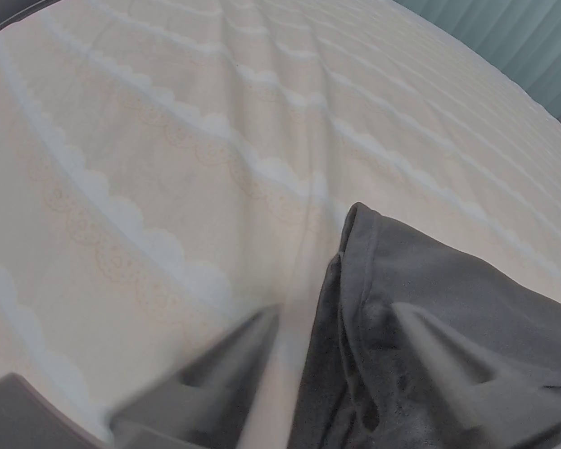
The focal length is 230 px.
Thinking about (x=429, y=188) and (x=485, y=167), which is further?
(x=485, y=167)

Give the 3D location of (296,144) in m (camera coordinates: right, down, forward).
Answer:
(0.010, -0.054, 0.154)

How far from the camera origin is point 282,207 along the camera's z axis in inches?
5.25

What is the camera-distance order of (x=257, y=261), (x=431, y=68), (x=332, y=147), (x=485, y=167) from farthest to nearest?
(x=431, y=68), (x=485, y=167), (x=332, y=147), (x=257, y=261)

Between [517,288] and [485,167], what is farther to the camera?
[485,167]

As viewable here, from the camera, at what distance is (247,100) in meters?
0.167

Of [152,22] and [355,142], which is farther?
[152,22]

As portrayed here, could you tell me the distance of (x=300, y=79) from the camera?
7.46 inches

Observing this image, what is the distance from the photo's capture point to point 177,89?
0.160m

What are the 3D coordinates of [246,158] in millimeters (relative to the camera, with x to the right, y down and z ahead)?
(-22, -40, 143)

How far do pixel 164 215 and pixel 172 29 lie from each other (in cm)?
23.2

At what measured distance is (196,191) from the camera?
0.128 m

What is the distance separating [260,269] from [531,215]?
12.25 inches

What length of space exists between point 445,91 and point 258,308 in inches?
15.41

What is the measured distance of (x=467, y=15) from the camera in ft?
2.201

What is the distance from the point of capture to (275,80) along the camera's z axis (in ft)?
0.592

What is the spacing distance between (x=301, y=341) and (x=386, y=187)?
0.116m

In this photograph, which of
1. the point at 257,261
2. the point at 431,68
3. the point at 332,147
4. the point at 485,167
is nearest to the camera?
the point at 257,261

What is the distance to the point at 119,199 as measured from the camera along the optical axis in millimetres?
118

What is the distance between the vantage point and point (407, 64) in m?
0.278

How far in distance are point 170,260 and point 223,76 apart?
148mm

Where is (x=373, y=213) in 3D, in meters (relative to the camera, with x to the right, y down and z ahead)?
(0.057, -0.006, 0.138)

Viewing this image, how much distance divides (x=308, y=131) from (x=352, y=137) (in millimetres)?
39
